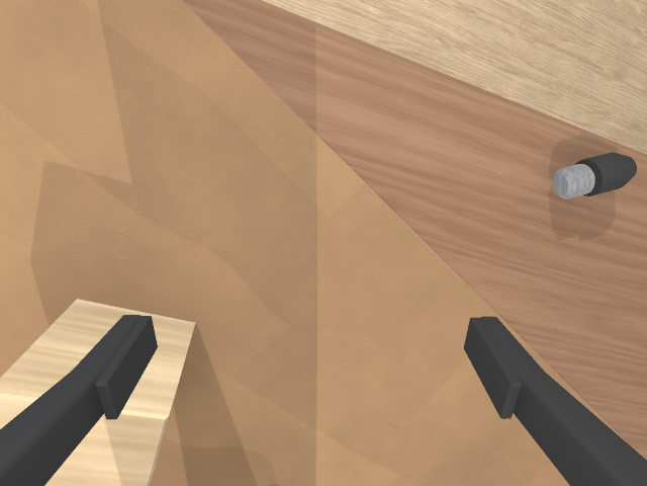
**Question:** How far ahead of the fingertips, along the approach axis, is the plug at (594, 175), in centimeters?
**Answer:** 9.0

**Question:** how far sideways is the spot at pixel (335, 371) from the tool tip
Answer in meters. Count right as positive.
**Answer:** 0.011

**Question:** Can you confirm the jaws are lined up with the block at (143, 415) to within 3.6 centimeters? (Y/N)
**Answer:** N

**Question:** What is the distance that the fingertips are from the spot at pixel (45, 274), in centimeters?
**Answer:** 13.1

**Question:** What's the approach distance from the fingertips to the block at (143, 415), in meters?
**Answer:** 0.006

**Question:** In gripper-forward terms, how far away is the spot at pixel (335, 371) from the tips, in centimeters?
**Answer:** 7.4

